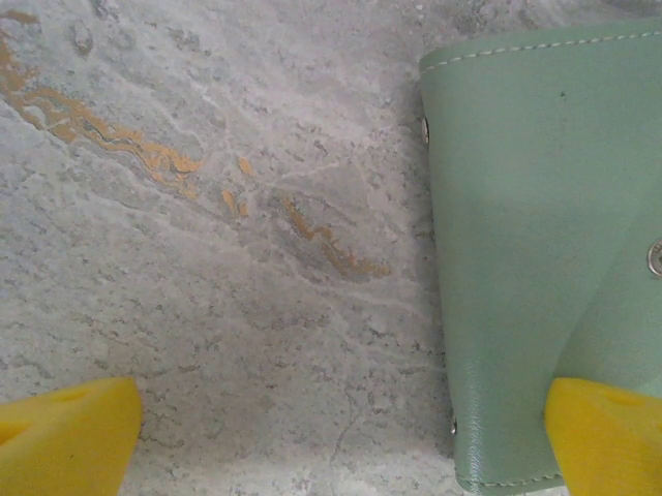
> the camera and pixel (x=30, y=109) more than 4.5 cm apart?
Yes
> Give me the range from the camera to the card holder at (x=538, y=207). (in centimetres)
8.5
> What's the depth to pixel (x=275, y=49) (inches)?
3.9
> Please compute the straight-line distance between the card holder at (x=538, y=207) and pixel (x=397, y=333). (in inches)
1.8
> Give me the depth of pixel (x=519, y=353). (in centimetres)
9.0
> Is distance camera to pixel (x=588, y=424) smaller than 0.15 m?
Yes
